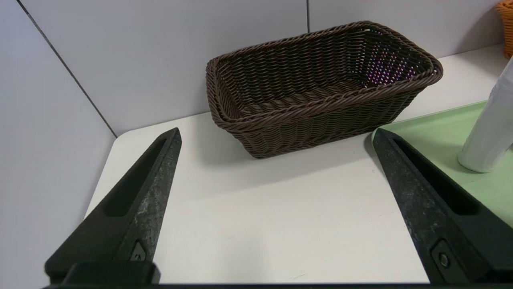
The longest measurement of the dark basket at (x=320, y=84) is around 29.4 cm.
